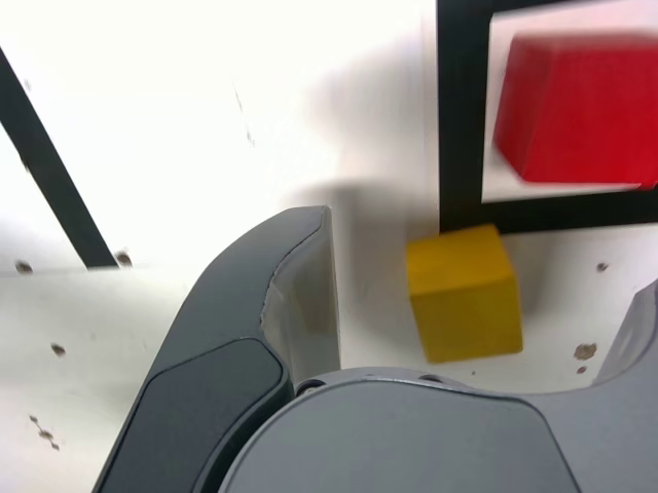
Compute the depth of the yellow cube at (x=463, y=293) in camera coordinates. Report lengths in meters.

Approximately 0.153 meters.

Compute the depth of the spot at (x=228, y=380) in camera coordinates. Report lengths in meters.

Approximately 0.068 meters.

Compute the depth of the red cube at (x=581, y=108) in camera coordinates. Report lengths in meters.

Approximately 0.114 meters.

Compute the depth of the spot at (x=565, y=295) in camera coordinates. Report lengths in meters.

Approximately 0.194 meters.

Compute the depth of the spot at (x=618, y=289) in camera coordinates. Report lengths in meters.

Approximately 0.189 meters.

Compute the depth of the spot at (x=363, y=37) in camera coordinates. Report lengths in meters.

Approximately 0.144 meters.

